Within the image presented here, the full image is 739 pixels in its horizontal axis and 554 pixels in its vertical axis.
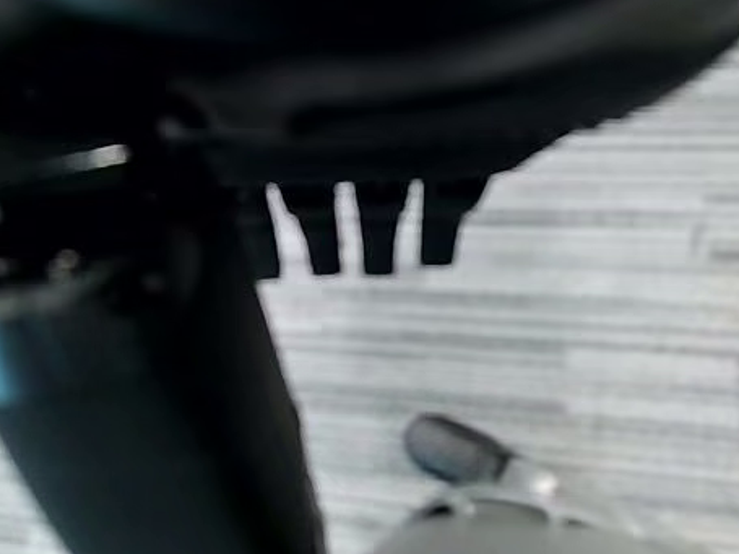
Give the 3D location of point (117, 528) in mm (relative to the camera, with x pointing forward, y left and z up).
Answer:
(58, 30, -30)

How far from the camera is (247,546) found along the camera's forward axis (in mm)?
65

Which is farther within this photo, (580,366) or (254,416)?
(580,366)

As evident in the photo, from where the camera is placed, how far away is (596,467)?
54.2 centimetres

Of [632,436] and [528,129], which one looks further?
[632,436]

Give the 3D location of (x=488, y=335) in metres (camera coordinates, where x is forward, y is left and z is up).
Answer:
(0.591, -0.143, -0.071)

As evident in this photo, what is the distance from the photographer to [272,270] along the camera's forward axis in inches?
6.15

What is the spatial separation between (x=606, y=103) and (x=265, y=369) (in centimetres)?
5.7

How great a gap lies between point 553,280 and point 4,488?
0.78m

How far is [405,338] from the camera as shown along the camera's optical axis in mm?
608

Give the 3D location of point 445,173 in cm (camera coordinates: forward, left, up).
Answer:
(7.2, -1.1, 1.5)

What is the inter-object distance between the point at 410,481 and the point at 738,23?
575 millimetres

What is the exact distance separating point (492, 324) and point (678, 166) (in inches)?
11.60

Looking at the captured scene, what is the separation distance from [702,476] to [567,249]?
0.28m

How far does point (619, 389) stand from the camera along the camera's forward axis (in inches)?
21.81

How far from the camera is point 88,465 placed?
2.07 inches

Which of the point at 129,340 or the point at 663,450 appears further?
the point at 663,450

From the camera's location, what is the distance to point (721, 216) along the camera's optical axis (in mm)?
572

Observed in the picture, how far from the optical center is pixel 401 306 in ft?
2.02

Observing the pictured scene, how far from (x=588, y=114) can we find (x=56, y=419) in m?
0.07

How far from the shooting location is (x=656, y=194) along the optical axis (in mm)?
590
